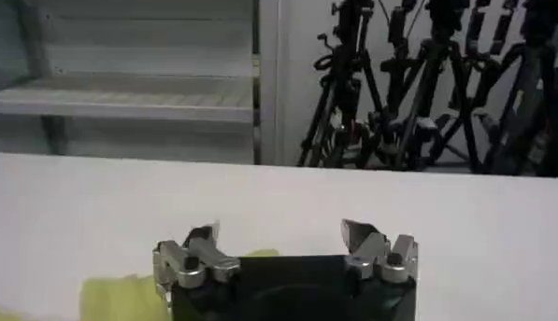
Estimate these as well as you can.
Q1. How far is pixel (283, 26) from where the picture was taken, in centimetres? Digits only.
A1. 123.6

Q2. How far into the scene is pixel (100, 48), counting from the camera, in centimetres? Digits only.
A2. 118.2

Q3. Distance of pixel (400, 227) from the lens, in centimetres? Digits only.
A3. 31.1

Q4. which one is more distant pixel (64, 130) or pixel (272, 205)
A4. pixel (64, 130)

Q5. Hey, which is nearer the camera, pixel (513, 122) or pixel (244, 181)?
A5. pixel (244, 181)

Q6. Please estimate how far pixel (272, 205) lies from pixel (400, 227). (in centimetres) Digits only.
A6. 13.4

